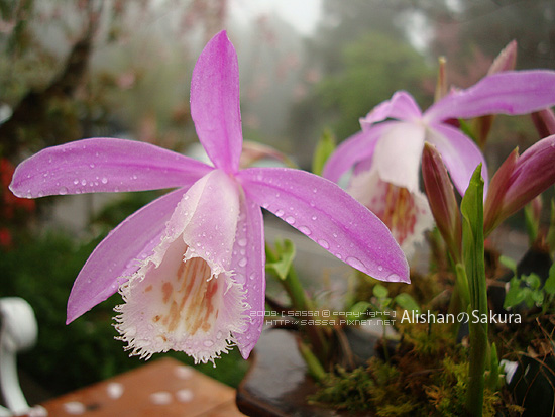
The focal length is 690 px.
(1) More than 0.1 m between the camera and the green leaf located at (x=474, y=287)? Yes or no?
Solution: yes
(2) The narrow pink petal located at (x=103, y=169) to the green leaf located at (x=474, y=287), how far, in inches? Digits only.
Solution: 3.3
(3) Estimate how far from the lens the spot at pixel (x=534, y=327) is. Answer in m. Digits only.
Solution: 0.163
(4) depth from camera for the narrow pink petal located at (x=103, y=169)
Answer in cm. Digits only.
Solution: 15.3
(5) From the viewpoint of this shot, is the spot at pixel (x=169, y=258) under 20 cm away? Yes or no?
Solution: yes
